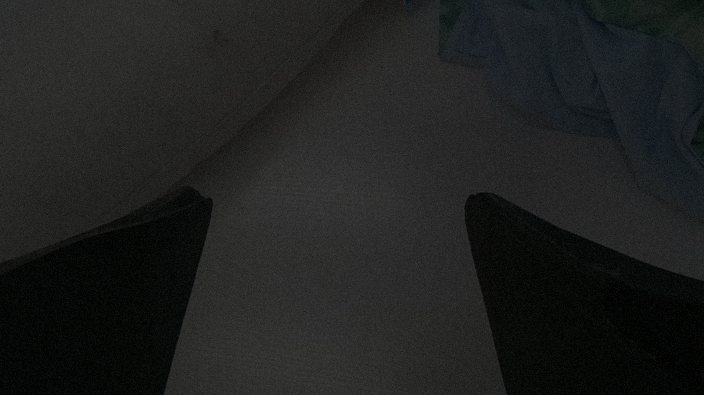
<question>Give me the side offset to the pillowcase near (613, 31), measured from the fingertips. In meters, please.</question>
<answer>0.266 right</answer>
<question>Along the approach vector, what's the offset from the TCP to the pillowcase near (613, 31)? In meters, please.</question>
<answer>0.282</answer>
